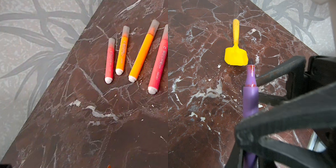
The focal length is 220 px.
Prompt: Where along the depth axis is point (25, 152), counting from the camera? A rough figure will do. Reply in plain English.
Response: I'd estimate 0.59 metres.

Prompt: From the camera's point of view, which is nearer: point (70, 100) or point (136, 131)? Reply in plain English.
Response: Point (136, 131) is closer.

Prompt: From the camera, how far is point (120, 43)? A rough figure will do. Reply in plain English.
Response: Roughly 0.49 metres from the viewpoint.

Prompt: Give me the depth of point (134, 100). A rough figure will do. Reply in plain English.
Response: I'd estimate 0.37 metres.

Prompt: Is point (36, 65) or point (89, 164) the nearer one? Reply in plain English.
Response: Should be point (89, 164).

